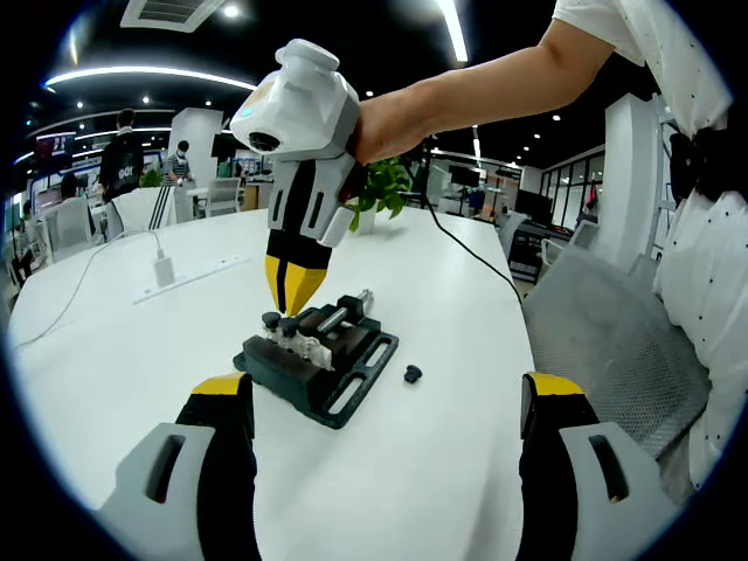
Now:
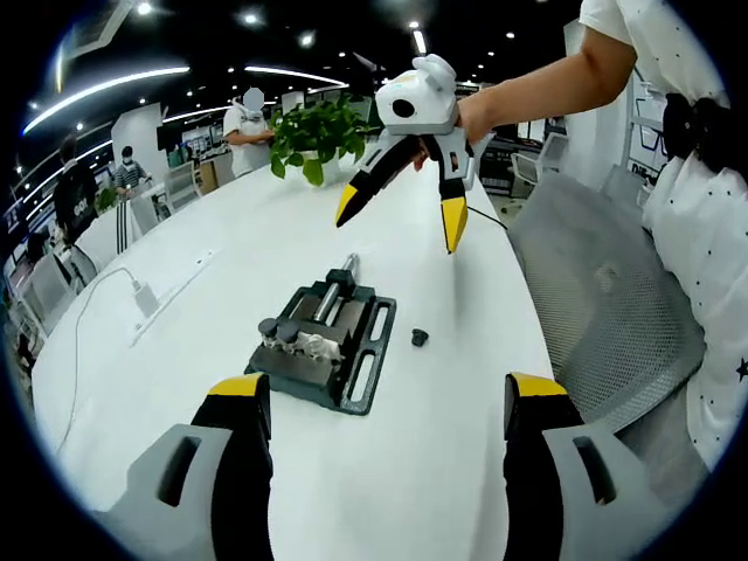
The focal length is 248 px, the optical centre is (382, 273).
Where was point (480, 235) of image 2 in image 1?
[495, 301]
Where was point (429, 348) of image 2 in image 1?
[421, 385]
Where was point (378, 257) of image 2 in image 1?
[390, 301]
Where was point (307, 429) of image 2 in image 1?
[275, 426]
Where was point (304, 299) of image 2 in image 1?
[311, 316]
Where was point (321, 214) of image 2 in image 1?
[350, 257]
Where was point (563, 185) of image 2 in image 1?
[582, 258]
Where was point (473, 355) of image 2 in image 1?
[464, 402]
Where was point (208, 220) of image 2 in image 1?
[242, 232]
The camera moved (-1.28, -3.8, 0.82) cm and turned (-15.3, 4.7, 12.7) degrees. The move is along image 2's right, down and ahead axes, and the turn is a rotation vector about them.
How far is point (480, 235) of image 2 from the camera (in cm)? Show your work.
Match in image 1: (495, 301)
Lens distortion: too large to triangulate
Depth ≈ 45.6 cm
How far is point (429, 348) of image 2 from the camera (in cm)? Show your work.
Match in image 1: (421, 385)
Lens distortion: too large to triangulate
Depth ≈ 25.1 cm
